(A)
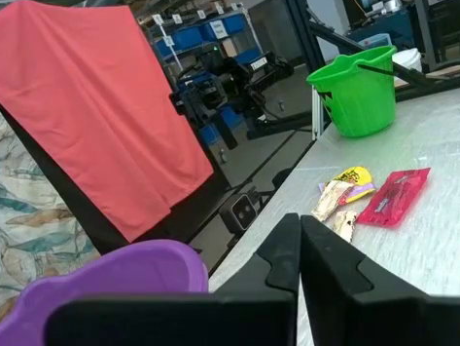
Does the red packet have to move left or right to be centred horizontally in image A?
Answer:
Left
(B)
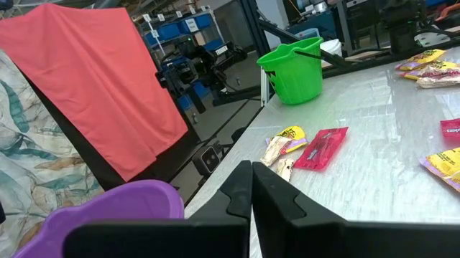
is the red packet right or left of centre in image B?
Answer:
Right
